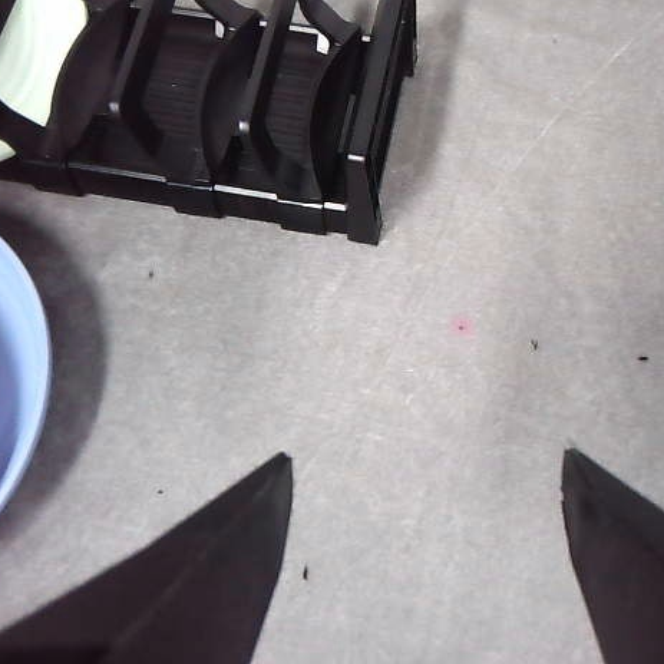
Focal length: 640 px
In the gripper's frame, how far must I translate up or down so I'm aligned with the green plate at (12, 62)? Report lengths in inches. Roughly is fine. Up: 3in
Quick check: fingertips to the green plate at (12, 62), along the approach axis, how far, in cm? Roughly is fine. 24cm
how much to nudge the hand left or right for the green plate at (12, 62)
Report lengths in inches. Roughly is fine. Left: 8in
